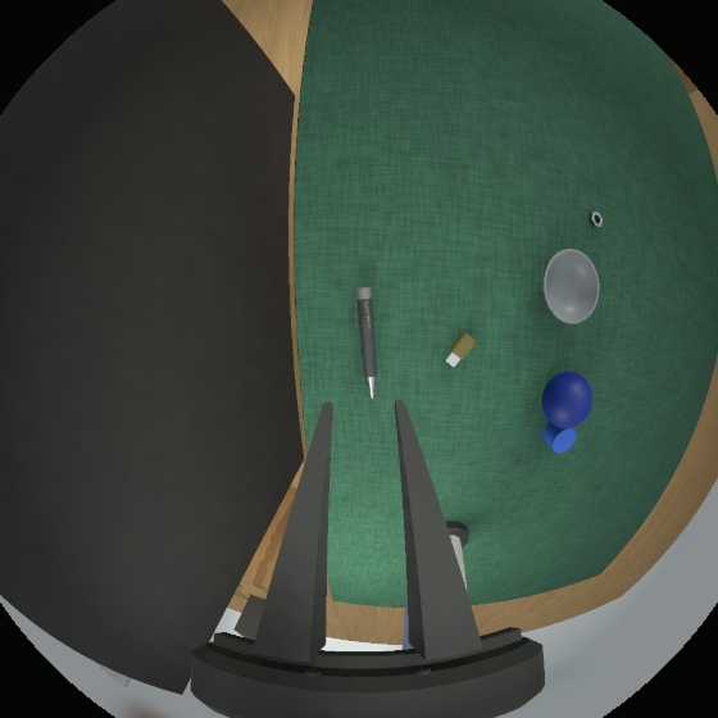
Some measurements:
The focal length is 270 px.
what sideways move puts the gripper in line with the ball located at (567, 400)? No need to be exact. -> Right: 24 cm
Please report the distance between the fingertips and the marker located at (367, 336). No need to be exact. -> 17 cm
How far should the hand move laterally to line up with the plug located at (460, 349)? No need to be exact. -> Right: 12 cm
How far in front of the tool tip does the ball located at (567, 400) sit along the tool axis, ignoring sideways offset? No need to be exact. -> 6 cm
